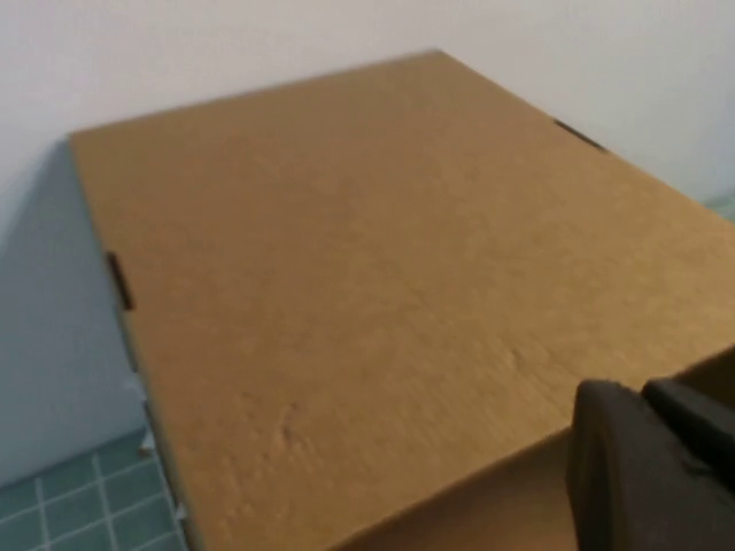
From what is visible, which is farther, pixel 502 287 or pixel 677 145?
pixel 677 145

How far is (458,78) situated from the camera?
1.670 feet

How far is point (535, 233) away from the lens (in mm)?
354

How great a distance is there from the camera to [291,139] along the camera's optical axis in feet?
1.48

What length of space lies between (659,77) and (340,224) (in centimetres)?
45.3

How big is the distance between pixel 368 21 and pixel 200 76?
13.0cm

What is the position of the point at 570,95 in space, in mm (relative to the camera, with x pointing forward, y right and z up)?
(641, 182, 171)

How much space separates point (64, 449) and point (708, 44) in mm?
708

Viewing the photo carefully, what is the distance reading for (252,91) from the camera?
1.685 feet

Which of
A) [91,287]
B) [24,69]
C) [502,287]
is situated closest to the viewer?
[502,287]

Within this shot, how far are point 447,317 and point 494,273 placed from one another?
3.8 centimetres

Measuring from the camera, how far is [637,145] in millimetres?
719

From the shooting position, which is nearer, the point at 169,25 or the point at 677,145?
the point at 169,25

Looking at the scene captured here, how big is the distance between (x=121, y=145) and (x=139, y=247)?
0.13 meters

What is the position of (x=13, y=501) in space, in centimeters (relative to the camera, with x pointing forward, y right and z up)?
(63.4, -32.2, -19.7)

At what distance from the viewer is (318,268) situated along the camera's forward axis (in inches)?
13.49

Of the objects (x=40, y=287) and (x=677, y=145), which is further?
(x=677, y=145)

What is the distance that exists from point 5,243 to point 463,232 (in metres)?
0.34

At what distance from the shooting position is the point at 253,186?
16.08 inches

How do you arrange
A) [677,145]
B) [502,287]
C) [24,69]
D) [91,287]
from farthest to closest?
[677,145], [91,287], [24,69], [502,287]

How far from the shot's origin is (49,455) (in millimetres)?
628

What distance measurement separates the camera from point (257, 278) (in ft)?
1.11

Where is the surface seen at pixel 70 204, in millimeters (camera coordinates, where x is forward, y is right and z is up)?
(505, -215, 56)
